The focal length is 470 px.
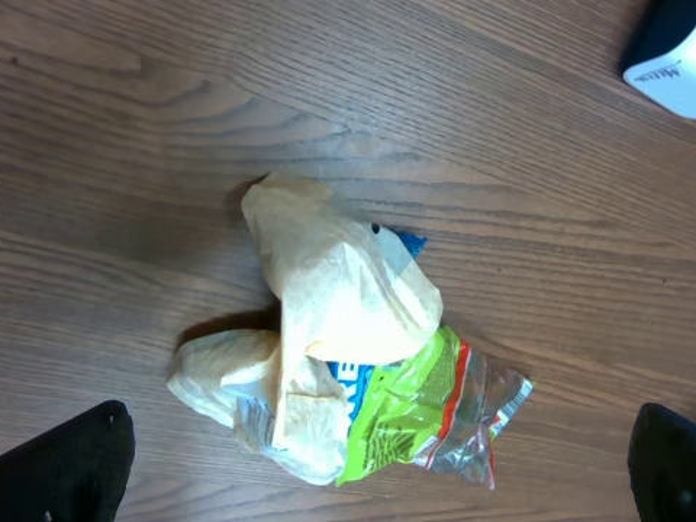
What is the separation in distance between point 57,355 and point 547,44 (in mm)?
401

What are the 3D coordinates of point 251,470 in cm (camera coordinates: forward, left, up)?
(37.2, 7.5, -16.4)

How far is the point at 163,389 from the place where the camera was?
0.340 m

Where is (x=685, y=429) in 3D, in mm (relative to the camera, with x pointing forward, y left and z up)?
(74, -55, -28)

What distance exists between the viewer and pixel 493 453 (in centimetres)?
42.4

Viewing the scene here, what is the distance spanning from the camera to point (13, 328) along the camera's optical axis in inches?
12.15

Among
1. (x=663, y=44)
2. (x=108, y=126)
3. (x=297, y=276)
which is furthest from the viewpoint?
(x=663, y=44)

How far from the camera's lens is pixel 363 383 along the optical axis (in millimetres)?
328

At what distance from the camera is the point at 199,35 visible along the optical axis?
0.943 feet

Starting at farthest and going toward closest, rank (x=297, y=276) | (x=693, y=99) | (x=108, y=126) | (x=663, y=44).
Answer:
1. (x=693, y=99)
2. (x=663, y=44)
3. (x=108, y=126)
4. (x=297, y=276)

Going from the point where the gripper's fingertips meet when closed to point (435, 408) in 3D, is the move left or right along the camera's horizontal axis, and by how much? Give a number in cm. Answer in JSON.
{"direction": "right", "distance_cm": 6.2}

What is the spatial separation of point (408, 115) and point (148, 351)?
0.242 metres

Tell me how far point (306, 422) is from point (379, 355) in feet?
0.198

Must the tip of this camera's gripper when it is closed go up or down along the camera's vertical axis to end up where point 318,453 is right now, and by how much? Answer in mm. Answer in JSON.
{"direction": "down", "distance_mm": 88}

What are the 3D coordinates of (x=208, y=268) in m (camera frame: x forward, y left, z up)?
(0.324, 0.094, -0.005)

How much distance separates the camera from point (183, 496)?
1.198 feet

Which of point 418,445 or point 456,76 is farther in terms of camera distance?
point 418,445

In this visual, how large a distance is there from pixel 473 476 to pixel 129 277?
323mm

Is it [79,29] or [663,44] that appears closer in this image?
[79,29]

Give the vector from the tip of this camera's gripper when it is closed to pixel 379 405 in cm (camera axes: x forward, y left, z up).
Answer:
(24.7, -1.9, -7.1)

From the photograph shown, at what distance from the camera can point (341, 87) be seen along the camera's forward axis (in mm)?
312

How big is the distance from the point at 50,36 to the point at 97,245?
12.2 cm

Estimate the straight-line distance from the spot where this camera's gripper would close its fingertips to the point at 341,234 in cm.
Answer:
18.8

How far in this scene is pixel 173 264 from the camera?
319 mm

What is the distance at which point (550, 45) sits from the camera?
333 mm

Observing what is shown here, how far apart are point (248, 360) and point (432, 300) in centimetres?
12.4

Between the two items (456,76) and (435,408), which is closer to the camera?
(456,76)
